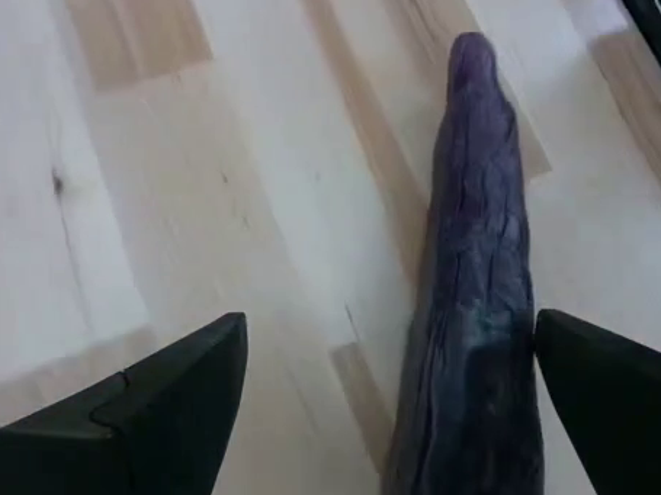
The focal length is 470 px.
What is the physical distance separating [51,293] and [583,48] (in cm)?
18.7

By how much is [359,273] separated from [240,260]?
35mm

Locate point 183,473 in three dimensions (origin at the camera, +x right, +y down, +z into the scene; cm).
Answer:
(-2.3, 3.6, 7.6)

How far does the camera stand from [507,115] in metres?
0.128

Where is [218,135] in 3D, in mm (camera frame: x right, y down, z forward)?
(-35, -35, 148)

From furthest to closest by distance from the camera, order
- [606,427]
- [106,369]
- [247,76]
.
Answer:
[247,76], [106,369], [606,427]

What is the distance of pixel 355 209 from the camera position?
14.4 centimetres

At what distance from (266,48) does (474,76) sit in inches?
2.67

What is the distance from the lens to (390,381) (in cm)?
13.3

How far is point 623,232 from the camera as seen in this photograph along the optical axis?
14.4 cm

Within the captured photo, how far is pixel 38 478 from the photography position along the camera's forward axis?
0.152ft

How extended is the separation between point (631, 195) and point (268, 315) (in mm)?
121

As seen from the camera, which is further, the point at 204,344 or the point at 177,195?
the point at 177,195

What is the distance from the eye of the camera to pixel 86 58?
6.00 inches

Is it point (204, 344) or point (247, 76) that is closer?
point (204, 344)

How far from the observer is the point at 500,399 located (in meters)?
0.100

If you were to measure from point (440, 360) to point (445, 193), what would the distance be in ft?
0.146

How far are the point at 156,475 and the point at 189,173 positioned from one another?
9.7 cm

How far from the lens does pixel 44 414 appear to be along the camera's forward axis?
6.4cm

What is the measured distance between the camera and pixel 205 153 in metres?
0.146

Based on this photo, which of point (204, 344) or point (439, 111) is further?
point (439, 111)

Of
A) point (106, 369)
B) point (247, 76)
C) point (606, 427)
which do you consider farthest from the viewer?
point (247, 76)

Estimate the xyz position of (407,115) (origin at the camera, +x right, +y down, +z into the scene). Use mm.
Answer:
(25, -43, 151)
